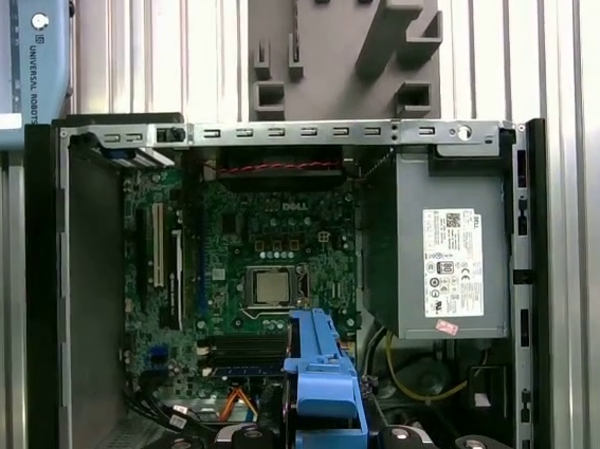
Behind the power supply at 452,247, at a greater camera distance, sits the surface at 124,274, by 12.9 centimeters.
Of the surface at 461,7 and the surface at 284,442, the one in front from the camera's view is the surface at 284,442.
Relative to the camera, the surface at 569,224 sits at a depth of 46.6 centimeters.
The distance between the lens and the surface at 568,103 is 47.3 centimeters.
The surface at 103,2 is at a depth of 46.1 centimeters.
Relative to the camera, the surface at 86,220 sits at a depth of 32.7 centimeters.
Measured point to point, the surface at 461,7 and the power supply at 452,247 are 31.8 centimeters apart.
